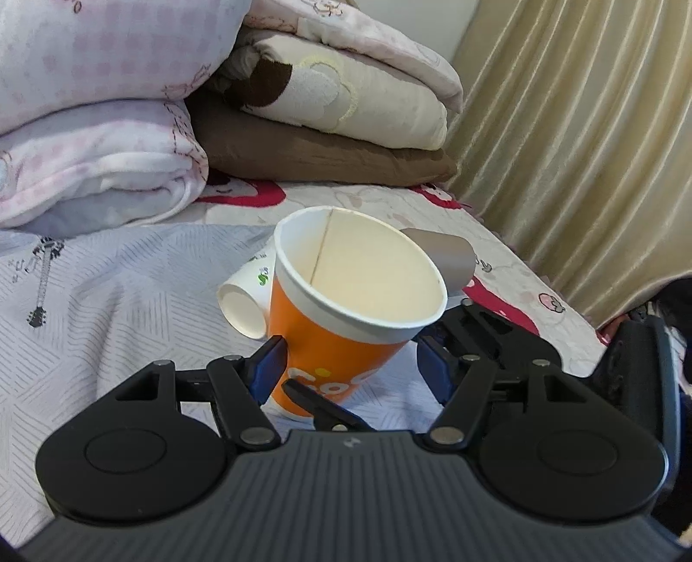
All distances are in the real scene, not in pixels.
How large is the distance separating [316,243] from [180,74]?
262 millimetres

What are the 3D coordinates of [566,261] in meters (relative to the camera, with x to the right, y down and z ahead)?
(0.657, -0.020, 0.820)

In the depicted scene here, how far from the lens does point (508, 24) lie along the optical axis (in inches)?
34.03

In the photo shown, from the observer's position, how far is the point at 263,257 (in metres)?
0.255

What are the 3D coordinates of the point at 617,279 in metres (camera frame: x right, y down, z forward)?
(0.742, 0.031, 0.665)

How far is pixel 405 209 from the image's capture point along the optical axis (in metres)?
0.662

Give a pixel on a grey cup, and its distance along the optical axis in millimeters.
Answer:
[446, 260], 376 millimeters

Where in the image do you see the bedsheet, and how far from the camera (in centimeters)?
(108,303), 21.2 centimeters

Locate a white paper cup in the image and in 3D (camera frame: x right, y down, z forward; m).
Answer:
[247, 303], at (-0.078, 0.026, 0.236)

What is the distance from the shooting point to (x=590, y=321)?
0.716 metres

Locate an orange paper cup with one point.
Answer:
(333, 346)

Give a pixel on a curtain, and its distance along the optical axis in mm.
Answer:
[584, 151], 759 mm

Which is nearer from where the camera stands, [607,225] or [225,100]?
[225,100]

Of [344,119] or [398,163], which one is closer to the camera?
[344,119]

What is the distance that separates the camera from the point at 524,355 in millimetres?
165

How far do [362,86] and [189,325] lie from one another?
47.0cm

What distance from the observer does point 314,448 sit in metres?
0.057

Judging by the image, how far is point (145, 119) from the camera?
0.872ft

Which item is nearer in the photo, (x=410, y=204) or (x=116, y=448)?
(x=116, y=448)

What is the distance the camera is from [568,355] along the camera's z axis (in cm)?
47.6

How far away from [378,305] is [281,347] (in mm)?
76

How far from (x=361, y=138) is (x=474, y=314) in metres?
0.498
